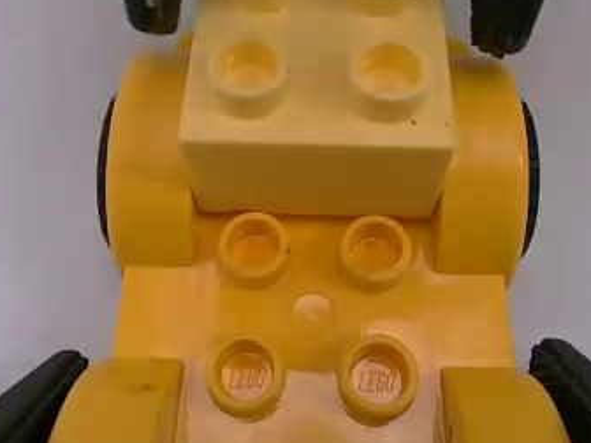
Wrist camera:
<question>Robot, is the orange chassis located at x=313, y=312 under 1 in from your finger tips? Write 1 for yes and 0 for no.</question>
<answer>1</answer>
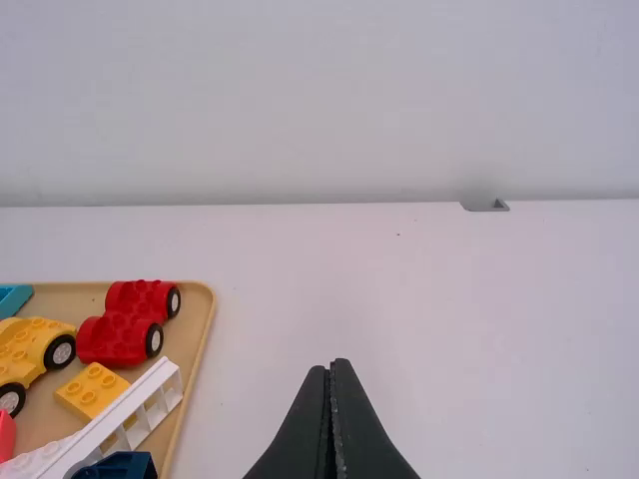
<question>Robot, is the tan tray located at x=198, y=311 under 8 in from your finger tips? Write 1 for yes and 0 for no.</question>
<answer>0</answer>
